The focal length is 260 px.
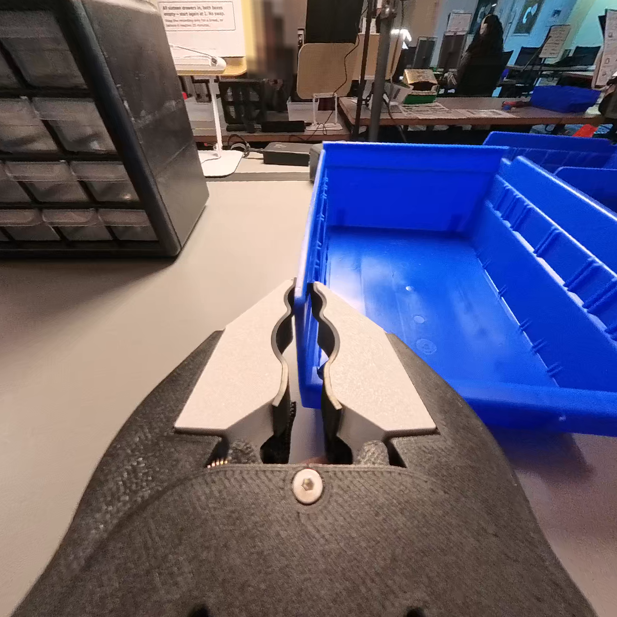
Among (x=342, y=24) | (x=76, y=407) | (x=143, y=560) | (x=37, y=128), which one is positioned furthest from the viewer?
(x=342, y=24)

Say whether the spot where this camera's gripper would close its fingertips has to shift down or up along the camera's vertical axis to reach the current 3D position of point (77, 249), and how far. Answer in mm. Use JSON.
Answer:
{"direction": "up", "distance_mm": 53}

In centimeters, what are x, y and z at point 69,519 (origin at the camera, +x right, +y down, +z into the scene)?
(-13.3, 11.7, 14.4)

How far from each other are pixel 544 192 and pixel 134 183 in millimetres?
383

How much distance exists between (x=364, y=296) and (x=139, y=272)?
257 mm

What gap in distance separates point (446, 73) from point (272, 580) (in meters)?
4.273

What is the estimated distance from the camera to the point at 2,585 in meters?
0.126

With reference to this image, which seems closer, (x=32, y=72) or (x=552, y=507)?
(x=552, y=507)

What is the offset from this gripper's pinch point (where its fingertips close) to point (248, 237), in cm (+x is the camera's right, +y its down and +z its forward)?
(-8.0, -8.2, 20.1)

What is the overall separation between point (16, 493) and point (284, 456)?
0.157m

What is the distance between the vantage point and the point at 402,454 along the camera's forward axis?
0.198ft

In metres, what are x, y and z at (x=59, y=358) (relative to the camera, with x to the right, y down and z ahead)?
(-0.209, 0.042, 0.217)

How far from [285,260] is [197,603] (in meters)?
0.297

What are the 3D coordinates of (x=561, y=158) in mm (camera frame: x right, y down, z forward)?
(533, -317, 546)

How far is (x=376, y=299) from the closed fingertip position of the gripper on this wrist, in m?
0.134

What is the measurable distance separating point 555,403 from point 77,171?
40.2 cm

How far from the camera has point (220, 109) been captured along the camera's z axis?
185.8 cm

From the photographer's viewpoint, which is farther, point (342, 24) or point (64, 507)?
point (342, 24)

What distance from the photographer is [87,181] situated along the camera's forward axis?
0.844 ft

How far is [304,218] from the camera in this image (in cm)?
39.4

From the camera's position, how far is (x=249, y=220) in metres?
0.389

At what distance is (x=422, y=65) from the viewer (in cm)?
292.8

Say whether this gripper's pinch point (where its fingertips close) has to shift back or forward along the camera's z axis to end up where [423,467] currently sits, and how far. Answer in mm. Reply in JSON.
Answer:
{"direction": "back", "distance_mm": 95}

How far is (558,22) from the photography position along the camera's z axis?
4.112 metres

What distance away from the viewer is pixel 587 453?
16.8 centimetres

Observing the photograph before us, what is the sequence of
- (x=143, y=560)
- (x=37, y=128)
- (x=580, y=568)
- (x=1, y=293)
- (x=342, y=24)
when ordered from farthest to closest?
(x=342, y=24), (x=1, y=293), (x=37, y=128), (x=580, y=568), (x=143, y=560)

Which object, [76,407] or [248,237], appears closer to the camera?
[76,407]
